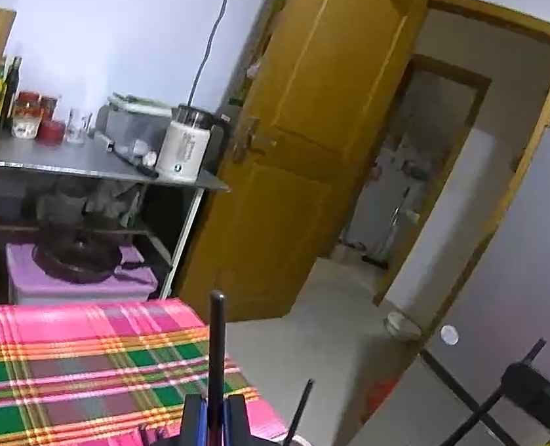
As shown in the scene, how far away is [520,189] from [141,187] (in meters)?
1.41

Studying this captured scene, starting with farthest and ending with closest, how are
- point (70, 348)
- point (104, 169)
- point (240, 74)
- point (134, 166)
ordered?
point (240, 74) → point (134, 166) → point (104, 169) → point (70, 348)

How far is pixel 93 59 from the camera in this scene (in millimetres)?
1336

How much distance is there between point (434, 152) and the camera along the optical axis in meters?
3.56

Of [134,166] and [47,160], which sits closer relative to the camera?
[47,160]

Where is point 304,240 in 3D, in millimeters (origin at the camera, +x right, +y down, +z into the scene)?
(149, 88, 2042)

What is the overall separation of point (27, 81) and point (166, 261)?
879 millimetres

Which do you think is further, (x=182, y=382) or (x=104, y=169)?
(x=104, y=169)

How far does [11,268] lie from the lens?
1123 millimetres

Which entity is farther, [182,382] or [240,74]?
[240,74]

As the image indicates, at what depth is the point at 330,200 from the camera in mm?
2025

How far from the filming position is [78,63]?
1305 millimetres

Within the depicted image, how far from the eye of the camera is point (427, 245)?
2.94 metres

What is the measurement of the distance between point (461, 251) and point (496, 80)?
52.36 inches

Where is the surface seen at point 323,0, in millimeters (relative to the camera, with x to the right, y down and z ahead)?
(214, -879, 1401)

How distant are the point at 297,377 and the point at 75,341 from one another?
4.879 feet

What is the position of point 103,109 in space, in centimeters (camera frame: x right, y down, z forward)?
(-65.1, -47.3, 144.9)

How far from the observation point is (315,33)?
1.46 meters

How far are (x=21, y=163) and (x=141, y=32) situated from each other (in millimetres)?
772

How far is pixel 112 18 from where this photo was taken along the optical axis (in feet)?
4.29

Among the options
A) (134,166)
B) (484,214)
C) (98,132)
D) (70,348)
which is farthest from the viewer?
(484,214)

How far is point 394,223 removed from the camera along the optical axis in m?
4.08

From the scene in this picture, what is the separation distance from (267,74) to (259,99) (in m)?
0.10
